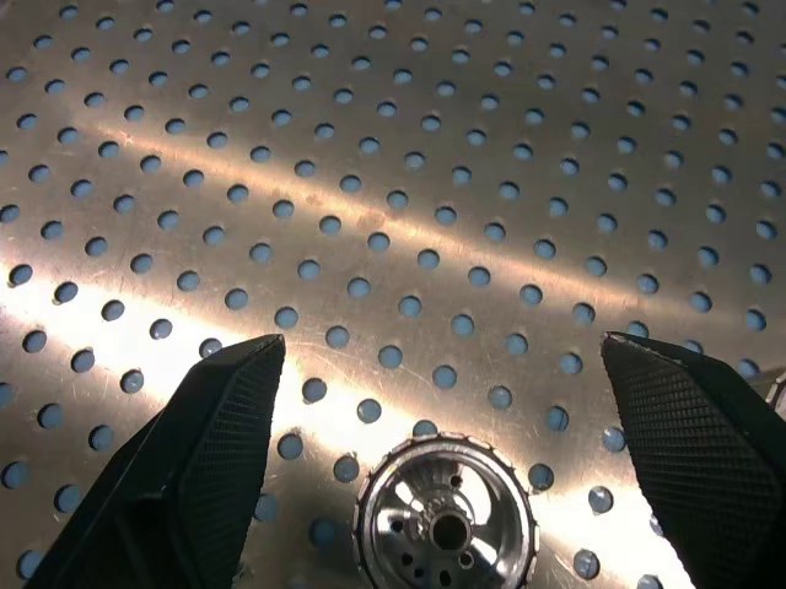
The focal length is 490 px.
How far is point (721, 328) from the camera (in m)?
0.147
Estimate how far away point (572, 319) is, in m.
0.146
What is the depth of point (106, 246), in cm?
15.0
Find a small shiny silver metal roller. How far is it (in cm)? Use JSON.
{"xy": [445, 524], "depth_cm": 10.5}
